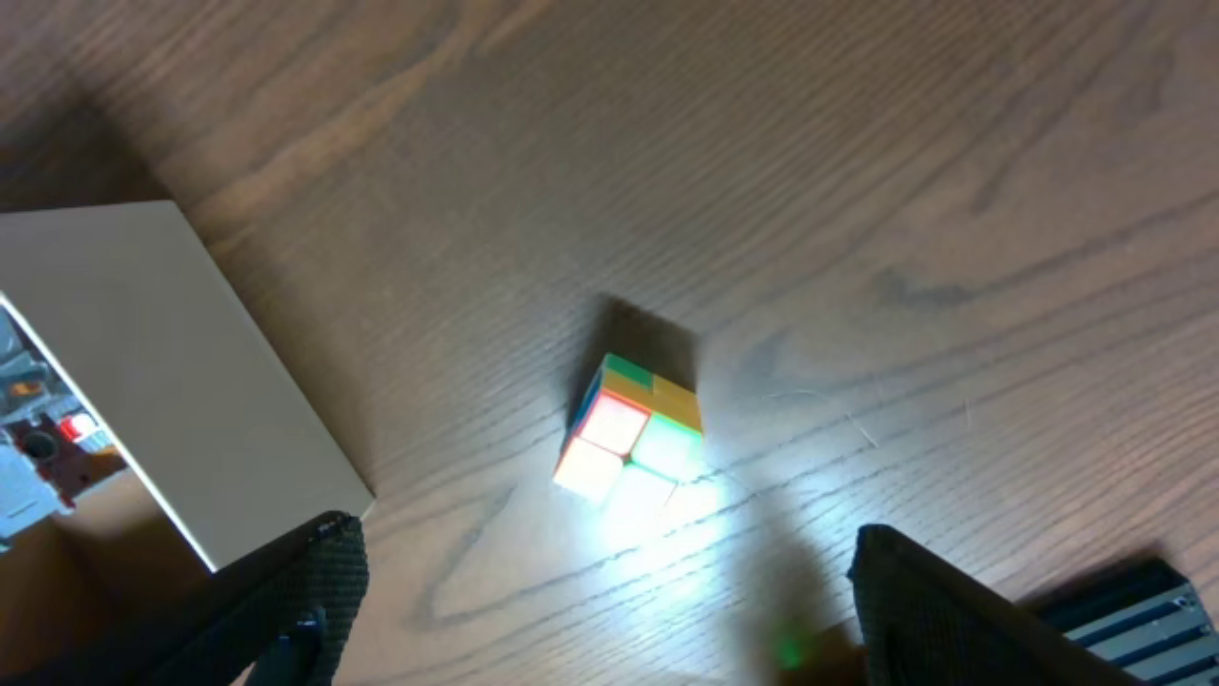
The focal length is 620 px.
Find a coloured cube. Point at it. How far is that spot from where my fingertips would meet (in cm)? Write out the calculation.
Where the fingertips would meet: pixel (602, 567), depth ≈ 9.5 cm
Coloured cube: pixel (637, 425), depth ≈ 26.2 cm
Forward = object depth - fingertip depth = 26.2 - 9.5 = 16.7 cm
Right of the fingertips ≈ 1.4 cm
Down from the fingertips ≈ 0.1 cm
Distance = √(forward² + right² + down²) = √(16.7² + 1.4² + 0.1²) = 16.8 cm
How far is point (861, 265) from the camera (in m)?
0.286
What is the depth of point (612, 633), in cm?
35.3
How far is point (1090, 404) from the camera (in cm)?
29.6
